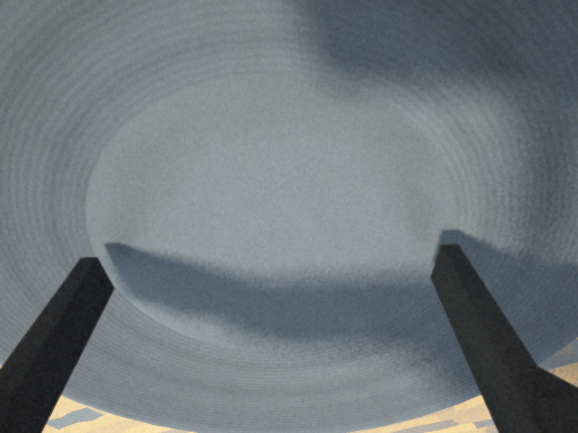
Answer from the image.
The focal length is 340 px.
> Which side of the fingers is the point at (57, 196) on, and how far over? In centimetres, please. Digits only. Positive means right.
-6
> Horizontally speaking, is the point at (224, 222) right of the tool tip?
Nope.
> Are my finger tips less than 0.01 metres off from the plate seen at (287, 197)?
Nope.
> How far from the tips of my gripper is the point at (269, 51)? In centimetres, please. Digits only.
6
